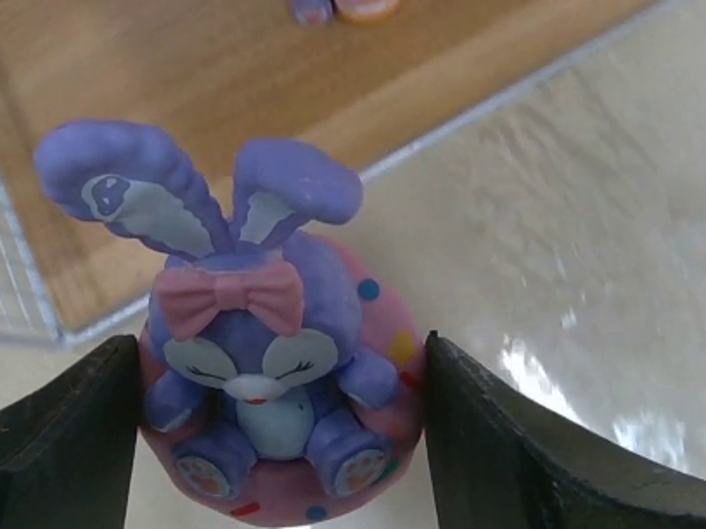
extra depth of the spot at pixel (552, 381) over the spot at pixel (296, 305) = 4.9 in
extra depth of the spot at pixel (265, 35) over the spot at pixel (237, 223) = 5.9 in
the spot at pixel (338, 139) depth (from camera) = 9.3 in
viewer distance to the spot at pixel (696, 116) = 9.1 in
depth at the spot at pixel (161, 94) = 9.7 in
the spot at pixel (161, 94) → the spot at pixel (237, 223) length = 6.7 in
dist the spot at pixel (696, 116) to the spot at pixel (265, 35) = 5.8 in
